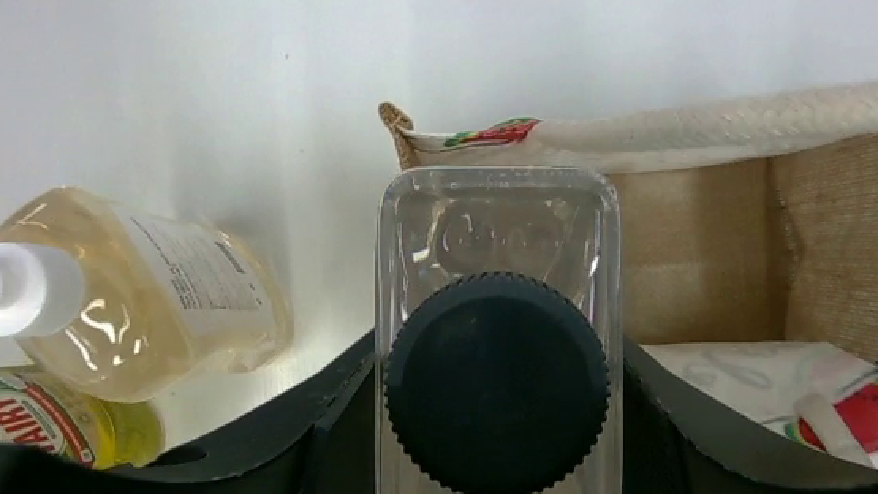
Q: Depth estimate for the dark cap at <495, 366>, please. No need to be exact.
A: 4 in
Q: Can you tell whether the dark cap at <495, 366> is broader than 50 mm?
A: no
